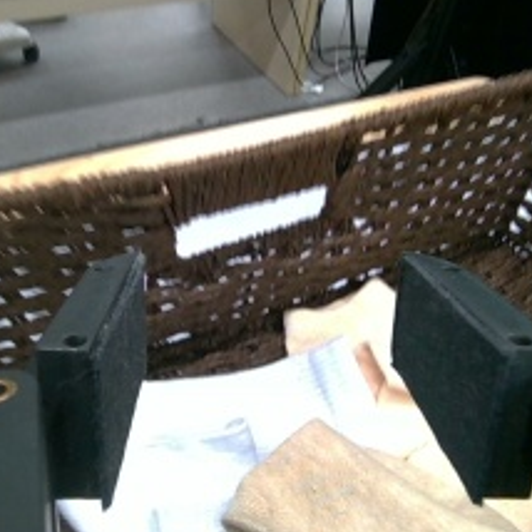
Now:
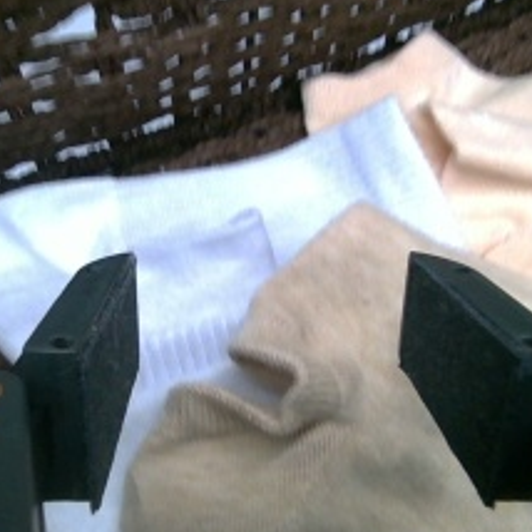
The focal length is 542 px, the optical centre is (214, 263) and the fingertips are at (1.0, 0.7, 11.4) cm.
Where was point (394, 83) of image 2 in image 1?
[350, 317]
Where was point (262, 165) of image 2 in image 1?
[252, 376]
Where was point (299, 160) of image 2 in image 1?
[279, 374]
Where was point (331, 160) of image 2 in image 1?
[302, 376]
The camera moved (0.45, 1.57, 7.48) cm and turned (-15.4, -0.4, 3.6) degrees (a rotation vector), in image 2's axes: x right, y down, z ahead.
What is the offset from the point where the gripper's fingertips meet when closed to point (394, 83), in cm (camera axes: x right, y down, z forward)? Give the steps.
Same point in image 1: (350, 317)
Lens distortion: small
Without the rotation = (350, 317) rotated by (15.4, 0.4, -3.6) degrees = (354, 161)
Disparity in y = 161 - 83 = 78 px
Pixels from centre = 161 - 263 = -102 px
Depth = (focal length * move down - pixels from centre * move ahead) / disparity = (542 * 1.57 - (-102) * 7.48) / 78 = (850.94 - (-762.96)) / 78 = 1613.9 / 78 = 20.7 cm
Right of the camera = (x - centre x) * depth / focal length = (394 - 214) * 20.7 / 542 = 6.9 cm
Down from the camera = (y - centre y) * depth / focal length = (83 - 263) * 20.7 / 542 = -6.9 cm
Offset = (right, down, depth) - fingertips = (6.9, -6.9, 20.7) - (1.0, 0.7, 11.4) = (5.9, -7.6, 9.3) cm
If I closed now, would that point be between the fingertips? no
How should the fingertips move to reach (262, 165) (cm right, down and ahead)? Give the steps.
Same point in image 1: (252, 376)
Lens distortion: small
Without the rotation = (252, 376) rotated by (15.4, 0.4, -3.6) degrees = (257, 226)
Disparity in y = 226 - 165 = 61 px
Pixels from centre = 226 - 263 = -37 px
Depth = (focal length * move down - pixels from centre * move ahead) / disparity = (542 * 1.57 - (-37) * 7.48) / 61 = (850.94 - (-276.76)) / 61 = 1127.7 / 61 = 18.5 cm
Right of the camera = (x - centre x) * depth / focal length = (262 - 214) * 18.5 / 542 = 1.6 cm
Down from the camera = (y - centre y) * depth / focal length = (165 - 263) * 18.5 / 542 = -3.3 cm
Offset = (right, down, depth) - fingertips = (1.6, -3.3, 18.5) - (1.0, 0.7, 11.4) = (0.6, -4.0, 7.1) cm
If I closed now, would that point be between the fingertips? no
